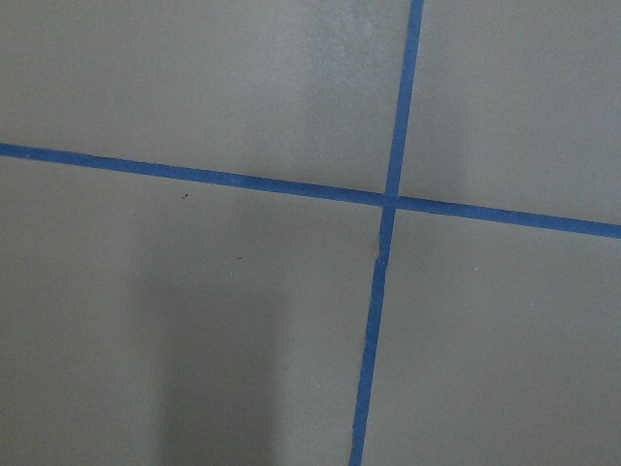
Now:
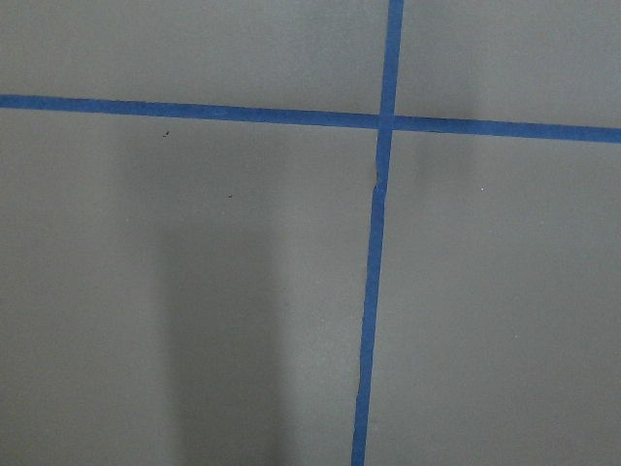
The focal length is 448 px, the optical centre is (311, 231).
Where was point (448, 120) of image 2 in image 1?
[447, 204]
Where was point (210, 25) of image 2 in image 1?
[236, 103]
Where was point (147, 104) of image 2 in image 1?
[170, 167]
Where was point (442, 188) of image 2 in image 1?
[440, 265]
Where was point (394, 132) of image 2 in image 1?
[397, 210]
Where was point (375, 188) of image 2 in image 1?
[377, 261]
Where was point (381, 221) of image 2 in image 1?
[381, 292]
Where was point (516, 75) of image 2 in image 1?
[509, 168]
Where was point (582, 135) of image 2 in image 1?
[568, 226]
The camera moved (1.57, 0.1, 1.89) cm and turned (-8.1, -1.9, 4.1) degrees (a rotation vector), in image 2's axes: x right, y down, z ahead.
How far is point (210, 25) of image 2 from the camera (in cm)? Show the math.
Same point in image 1: (236, 103)
Lens distortion: small
Corrected for the turn = (236, 103) rotated by (8.1, 1.9, -4.1) degrees = (236, 38)
Shift in x = 236 − 210 = 26 px
Pixels from centre = 236 − 311 = -75 px
Depth = (focal length × move right − pixels from centre × move ahead) ÷ shift = (448 × 1.57 − (-75) × 1.89) ÷ 26 = (703.36 − (-141.75)) ÷ 26 = 845.11 ÷ 26 = 32.5 cm
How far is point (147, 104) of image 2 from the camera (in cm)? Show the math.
Same point in image 1: (170, 167)
Lens distortion: small
Corrected for the turn = (170, 167) rotated by (8.1, 1.9, -4.1) degrees = (176, 112)
Shift in x = 176 − 147 = 29 px
Pixels from centre = 176 − 311 = -135 px
Depth = (focal length × move right − pixels from centre × move ahead) ÷ shift = (448 × 1.57 − (-135) × 1.89) ÷ 29 = (703.36 − (-255.15)) ÷ 29 = 958.51 ÷ 29 = 33.1 cm
